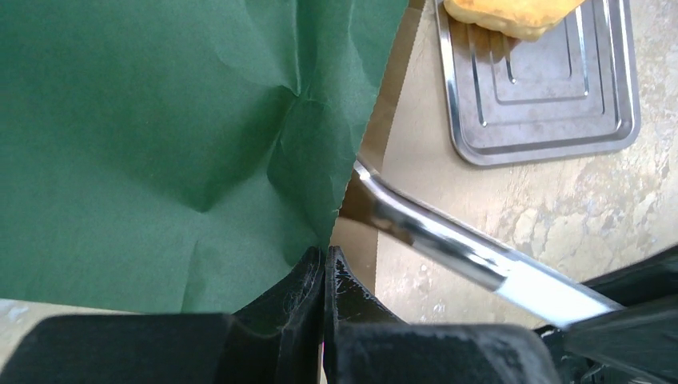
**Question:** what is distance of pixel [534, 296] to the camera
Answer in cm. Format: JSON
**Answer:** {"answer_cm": 16.0}

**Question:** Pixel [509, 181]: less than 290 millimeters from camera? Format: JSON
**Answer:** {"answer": false}

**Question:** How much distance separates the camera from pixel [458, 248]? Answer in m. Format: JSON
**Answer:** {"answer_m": 0.164}

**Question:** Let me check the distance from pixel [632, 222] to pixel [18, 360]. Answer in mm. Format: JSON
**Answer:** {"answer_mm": 546}

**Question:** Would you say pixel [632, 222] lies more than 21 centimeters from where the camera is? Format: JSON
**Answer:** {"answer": true}

